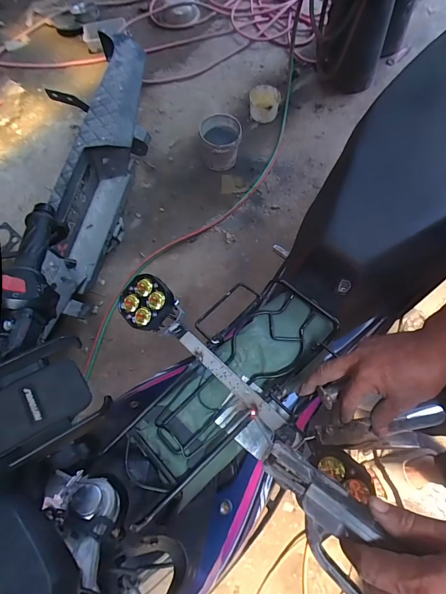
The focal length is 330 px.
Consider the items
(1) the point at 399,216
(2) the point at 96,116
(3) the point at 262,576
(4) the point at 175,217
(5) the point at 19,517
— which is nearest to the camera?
(5) the point at 19,517

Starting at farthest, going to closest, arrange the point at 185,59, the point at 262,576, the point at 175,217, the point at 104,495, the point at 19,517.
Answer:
1. the point at 185,59
2. the point at 175,217
3. the point at 262,576
4. the point at 104,495
5. the point at 19,517

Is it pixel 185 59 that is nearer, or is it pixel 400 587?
pixel 400 587

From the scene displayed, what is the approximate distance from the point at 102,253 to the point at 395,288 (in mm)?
1268

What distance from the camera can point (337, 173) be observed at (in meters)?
0.573

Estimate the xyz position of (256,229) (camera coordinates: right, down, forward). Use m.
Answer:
(0.153, -0.313, 1.525)

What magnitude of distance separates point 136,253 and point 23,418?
4.469 ft

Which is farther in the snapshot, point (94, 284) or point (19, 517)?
point (94, 284)

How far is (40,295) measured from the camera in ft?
1.193

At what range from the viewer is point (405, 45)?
1828 millimetres

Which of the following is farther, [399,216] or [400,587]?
[399,216]

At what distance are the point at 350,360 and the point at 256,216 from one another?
125.3cm

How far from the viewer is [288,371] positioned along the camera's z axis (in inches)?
18.22

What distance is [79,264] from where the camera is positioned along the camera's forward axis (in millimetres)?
1429

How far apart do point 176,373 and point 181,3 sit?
2.212 m

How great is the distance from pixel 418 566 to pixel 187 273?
51.78 inches

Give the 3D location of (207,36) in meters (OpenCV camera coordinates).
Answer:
(-0.088, -1.520, 1.936)

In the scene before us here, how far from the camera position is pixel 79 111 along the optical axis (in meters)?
1.750

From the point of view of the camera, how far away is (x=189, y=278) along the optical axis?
1467 millimetres

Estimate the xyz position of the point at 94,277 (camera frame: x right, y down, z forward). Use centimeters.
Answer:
(-57.1, -8.7, 147.5)

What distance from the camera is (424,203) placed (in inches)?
21.91

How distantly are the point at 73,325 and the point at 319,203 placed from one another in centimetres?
111.7

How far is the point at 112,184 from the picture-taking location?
1540mm
